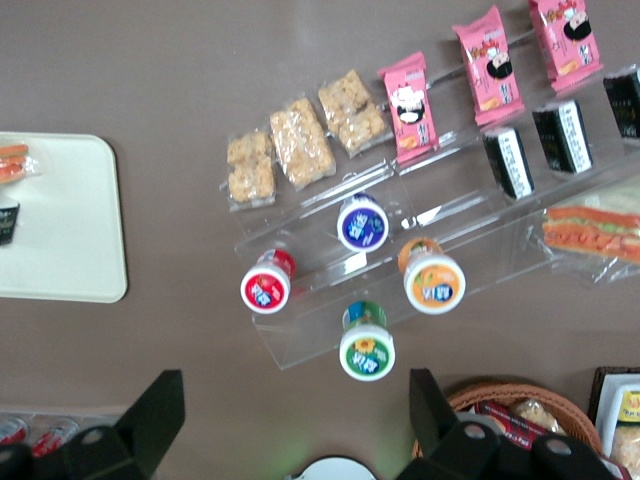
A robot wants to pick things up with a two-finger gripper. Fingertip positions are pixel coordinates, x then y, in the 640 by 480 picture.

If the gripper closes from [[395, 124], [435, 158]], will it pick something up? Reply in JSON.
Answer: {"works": false, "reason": "finger_hits_object"}

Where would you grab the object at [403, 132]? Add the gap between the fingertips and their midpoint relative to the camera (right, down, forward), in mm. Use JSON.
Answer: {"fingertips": [[382, 119], [433, 108]], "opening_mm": 67, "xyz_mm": [110, -167, 509]}

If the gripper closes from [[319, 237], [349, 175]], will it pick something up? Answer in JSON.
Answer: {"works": false, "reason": "slips"}

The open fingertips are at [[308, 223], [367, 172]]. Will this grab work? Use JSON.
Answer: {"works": false, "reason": "slips"}

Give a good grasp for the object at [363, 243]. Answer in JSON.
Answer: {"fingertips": [[347, 251], [390, 199]]}

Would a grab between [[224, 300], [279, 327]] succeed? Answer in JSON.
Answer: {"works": false, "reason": "misses"}

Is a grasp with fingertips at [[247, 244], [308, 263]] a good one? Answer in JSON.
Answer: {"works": false, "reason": "slips"}

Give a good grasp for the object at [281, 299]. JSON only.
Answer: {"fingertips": [[242, 267], [297, 297]]}

